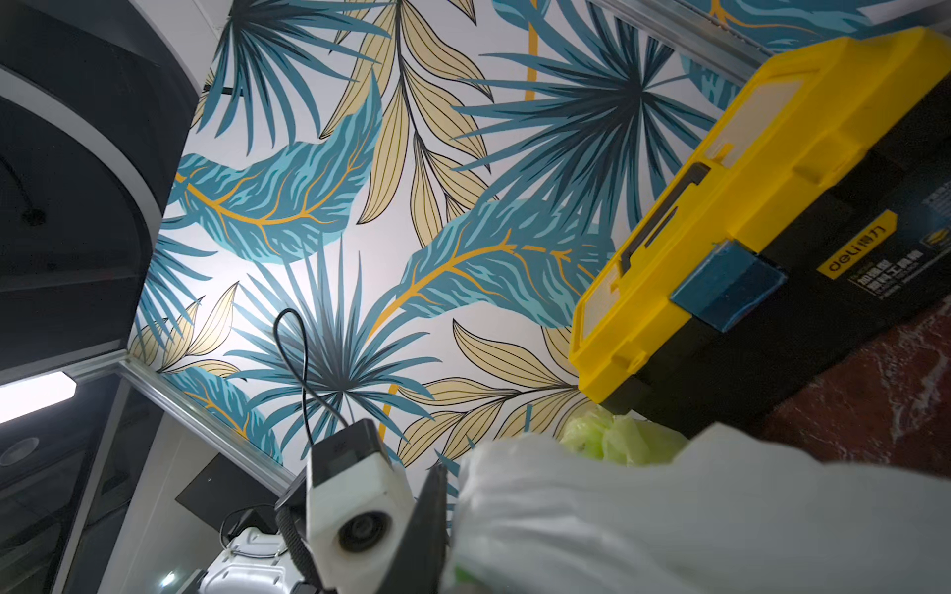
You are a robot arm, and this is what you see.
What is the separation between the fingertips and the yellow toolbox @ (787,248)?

31.8 cm.

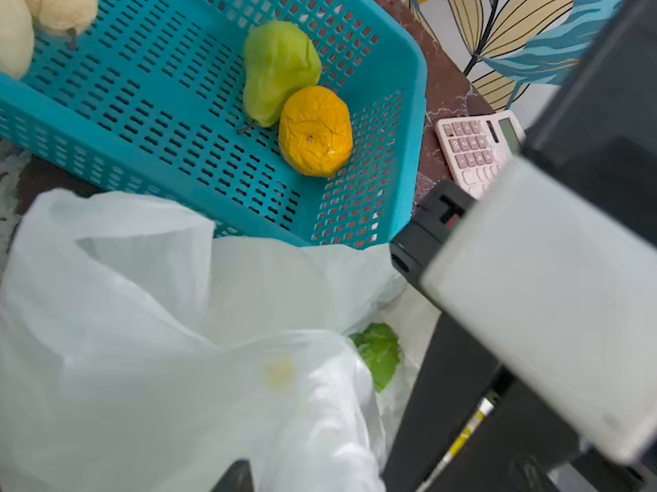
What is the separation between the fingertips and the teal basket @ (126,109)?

34.5 cm.

